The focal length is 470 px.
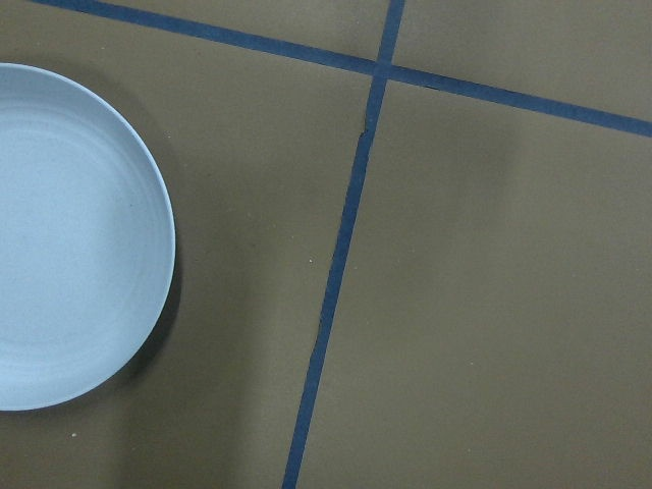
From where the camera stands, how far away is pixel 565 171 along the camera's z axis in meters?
0.33

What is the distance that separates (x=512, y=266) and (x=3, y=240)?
35.7 cm

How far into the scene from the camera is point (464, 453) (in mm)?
342

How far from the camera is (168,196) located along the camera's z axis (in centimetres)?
33.2

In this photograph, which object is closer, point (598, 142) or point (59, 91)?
point (59, 91)

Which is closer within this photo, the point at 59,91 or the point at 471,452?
the point at 59,91

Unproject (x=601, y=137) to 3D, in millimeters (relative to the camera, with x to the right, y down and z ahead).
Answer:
(192, -74, 330)

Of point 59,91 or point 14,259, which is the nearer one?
point 59,91

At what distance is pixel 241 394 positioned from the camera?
339 mm

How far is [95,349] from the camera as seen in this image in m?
0.33

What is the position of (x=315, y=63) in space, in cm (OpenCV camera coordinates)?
(-0.8, -12.4, 32.6)

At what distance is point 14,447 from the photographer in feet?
1.12

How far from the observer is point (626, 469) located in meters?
0.34

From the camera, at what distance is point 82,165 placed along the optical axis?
323 millimetres

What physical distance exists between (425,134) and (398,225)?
0.07 metres

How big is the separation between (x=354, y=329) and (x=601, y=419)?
19.2 centimetres

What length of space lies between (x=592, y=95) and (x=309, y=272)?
23.4cm

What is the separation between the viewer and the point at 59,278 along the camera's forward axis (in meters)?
0.33

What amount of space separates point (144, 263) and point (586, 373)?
1.062 feet

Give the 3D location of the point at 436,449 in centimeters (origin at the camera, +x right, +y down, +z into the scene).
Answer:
(7.9, 15.0, 34.2)
